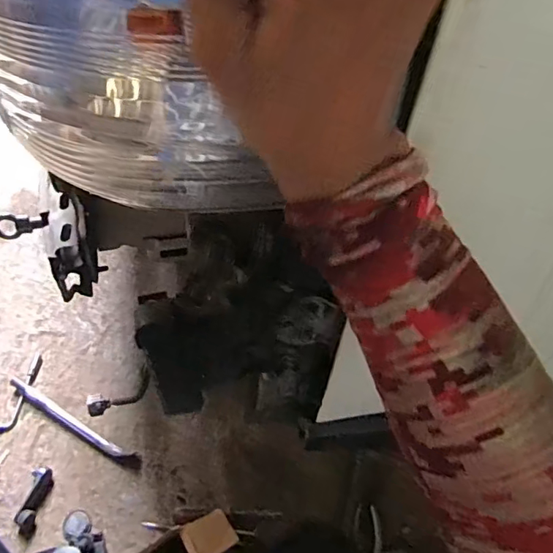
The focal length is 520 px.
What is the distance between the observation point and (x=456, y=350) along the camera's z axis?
9.14 inches

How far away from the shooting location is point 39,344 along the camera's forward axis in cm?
112.9

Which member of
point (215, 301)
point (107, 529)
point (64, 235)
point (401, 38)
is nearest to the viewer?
point (401, 38)

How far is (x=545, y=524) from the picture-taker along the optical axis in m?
0.231

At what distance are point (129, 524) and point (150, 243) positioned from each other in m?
0.509

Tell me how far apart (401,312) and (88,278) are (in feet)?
2.117

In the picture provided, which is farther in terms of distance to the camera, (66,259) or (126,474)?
(126,474)

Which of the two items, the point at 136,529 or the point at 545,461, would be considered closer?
the point at 545,461

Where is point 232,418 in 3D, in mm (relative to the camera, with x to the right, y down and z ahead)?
(-93, 289, 1060)

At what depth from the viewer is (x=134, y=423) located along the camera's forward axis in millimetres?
1054

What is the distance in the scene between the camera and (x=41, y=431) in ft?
3.289

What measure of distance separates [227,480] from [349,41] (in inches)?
38.23

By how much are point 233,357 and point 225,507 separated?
1.719 feet

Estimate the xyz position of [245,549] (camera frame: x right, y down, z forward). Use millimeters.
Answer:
(-54, 456, 872)

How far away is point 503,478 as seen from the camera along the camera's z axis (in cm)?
23.6

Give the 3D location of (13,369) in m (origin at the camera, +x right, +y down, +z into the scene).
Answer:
(-0.573, 0.202, 1.078)

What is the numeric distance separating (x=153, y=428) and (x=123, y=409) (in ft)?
0.260

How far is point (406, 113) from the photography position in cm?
29.6

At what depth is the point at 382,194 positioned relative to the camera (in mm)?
218

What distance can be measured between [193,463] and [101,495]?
180 millimetres

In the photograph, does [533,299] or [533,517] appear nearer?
[533,517]

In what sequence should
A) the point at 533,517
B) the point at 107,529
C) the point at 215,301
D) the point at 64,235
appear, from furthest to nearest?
the point at 107,529 → the point at 64,235 → the point at 215,301 → the point at 533,517

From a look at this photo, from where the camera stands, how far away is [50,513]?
91.9cm
